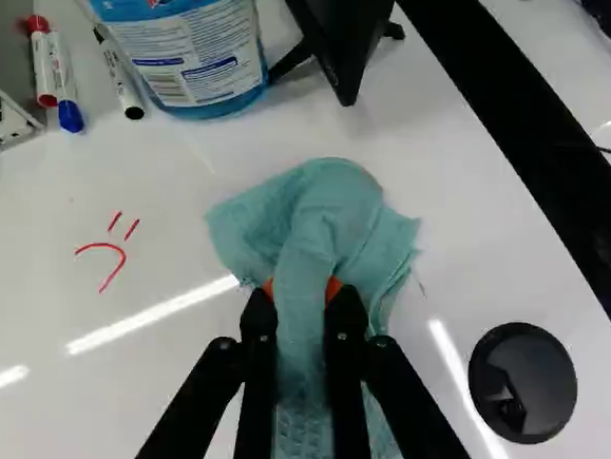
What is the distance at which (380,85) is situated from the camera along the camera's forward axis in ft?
0.850

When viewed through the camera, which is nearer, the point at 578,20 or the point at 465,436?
the point at 465,436

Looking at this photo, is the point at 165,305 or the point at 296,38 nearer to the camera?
the point at 165,305

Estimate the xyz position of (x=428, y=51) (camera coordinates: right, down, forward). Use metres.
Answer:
(0.131, -0.189, 0.269)

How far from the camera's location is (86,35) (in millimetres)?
276

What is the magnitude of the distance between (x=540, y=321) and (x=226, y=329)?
263mm

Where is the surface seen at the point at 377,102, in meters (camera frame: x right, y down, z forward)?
(0.071, -0.126, 0.255)

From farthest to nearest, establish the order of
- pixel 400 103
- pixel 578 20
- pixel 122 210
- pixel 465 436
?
pixel 578 20 > pixel 400 103 > pixel 122 210 > pixel 465 436

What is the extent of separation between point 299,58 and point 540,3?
0.297 meters

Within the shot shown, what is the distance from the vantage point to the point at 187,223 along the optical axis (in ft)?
0.741

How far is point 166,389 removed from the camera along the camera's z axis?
0.195m

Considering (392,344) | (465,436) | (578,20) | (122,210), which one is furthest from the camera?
(578,20)

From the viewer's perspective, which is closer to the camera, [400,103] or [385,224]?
[385,224]

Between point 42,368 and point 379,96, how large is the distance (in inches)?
15.26

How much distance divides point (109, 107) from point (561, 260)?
0.453 meters

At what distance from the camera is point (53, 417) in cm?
18.9

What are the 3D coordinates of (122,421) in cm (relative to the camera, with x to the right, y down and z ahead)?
(-14.3, 15.1, 18.9)

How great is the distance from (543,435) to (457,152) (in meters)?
0.244

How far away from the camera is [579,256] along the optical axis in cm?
23.0

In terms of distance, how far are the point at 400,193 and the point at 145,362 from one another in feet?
0.855

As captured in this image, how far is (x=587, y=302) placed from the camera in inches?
8.29

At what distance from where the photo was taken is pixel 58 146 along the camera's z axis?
0.798 feet

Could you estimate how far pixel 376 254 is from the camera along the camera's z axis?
19.4 cm
